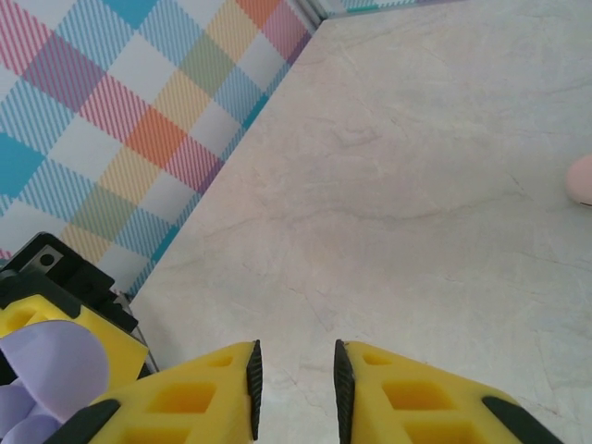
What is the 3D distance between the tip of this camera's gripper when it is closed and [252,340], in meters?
0.41

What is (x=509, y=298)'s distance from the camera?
1.012 feet

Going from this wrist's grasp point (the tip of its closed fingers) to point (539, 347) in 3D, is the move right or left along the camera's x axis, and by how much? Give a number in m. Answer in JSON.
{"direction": "right", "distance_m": 0.192}

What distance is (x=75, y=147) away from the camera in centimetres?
62.2

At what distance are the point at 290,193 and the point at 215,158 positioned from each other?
294 millimetres

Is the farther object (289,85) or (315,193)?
(289,85)

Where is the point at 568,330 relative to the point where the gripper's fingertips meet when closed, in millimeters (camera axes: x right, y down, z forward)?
(209, 47, 181)

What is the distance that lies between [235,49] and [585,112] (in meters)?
0.60

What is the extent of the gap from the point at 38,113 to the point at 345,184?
1.647 feet

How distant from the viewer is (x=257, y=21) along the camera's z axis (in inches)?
29.06

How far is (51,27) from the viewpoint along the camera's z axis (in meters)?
0.55

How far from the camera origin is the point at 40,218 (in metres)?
0.62

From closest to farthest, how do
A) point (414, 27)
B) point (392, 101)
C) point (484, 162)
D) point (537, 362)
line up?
1. point (537, 362)
2. point (484, 162)
3. point (392, 101)
4. point (414, 27)

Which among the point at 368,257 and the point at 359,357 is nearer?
the point at 359,357

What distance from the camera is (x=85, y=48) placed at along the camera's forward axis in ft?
1.92

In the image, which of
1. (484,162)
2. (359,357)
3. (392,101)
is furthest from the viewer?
(392,101)

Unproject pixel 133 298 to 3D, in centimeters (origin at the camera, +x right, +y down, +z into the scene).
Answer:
(-32.8, 15.6, 75.1)

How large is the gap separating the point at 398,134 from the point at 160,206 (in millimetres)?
497

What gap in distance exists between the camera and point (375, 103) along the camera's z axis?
531 mm

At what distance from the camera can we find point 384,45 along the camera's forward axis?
0.58 metres

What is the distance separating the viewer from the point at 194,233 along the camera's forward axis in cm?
67.8

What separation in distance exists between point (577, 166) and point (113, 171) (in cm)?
68.1

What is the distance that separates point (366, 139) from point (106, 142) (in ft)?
1.51

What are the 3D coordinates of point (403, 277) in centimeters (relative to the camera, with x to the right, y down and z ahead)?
(11.7, 5.6, 37.8)

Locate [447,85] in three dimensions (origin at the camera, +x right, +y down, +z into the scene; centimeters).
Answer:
(19.9, -17.6, 46.1)

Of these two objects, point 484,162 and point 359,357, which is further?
point 484,162

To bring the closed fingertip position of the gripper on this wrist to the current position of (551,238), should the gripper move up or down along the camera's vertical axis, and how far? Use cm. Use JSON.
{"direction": "up", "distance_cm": 2.2}
